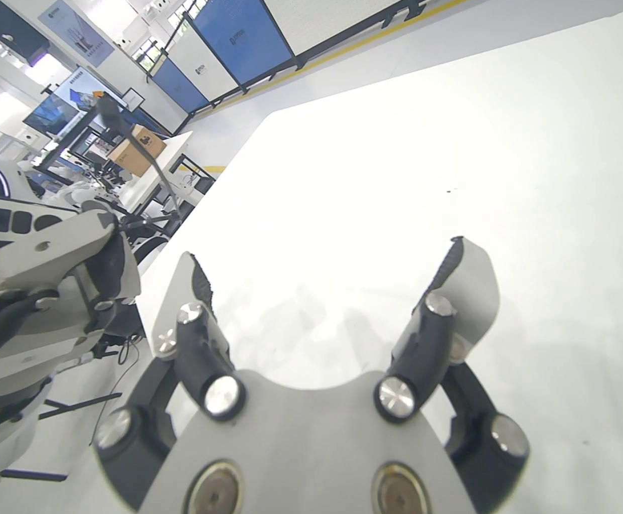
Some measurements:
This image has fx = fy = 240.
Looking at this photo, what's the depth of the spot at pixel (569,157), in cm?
I'd estimate 16.7 cm.
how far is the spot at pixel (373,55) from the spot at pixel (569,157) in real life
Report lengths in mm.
approx 2119 mm
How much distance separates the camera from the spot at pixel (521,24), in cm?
Close to 99.0 cm.
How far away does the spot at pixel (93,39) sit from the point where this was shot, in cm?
The spot at pixel (93,39) sits about 326.6 cm away.
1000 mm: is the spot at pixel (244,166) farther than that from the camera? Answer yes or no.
No
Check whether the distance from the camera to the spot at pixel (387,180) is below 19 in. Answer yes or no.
Yes
